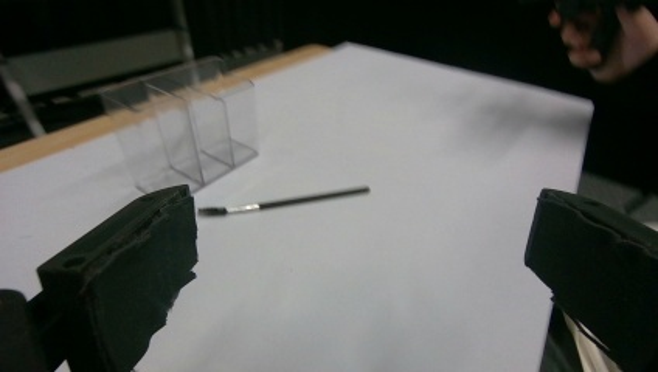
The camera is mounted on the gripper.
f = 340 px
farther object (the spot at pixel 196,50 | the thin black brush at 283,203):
the spot at pixel 196,50
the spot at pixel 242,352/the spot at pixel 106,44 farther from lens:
the spot at pixel 106,44
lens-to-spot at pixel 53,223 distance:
294 mm
